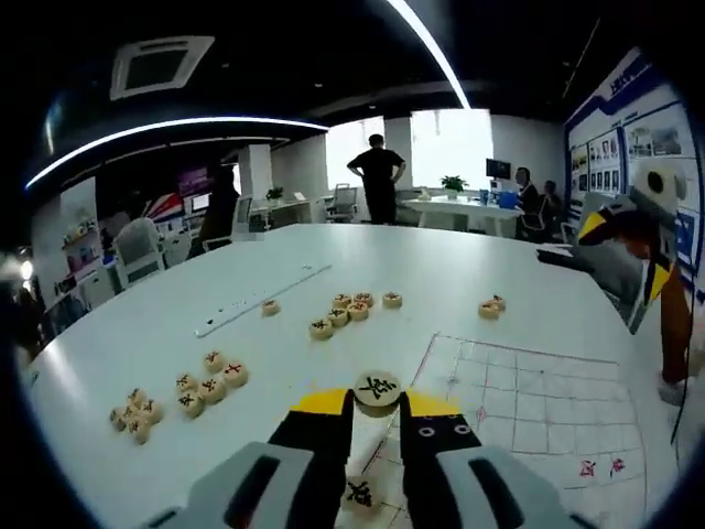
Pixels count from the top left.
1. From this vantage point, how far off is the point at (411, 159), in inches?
Maybe 169.2 in.
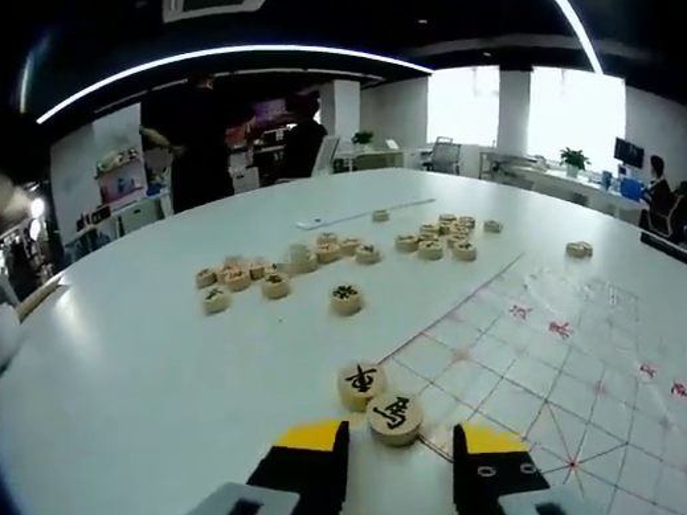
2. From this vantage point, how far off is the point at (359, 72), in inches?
Maybe 207.1 in.
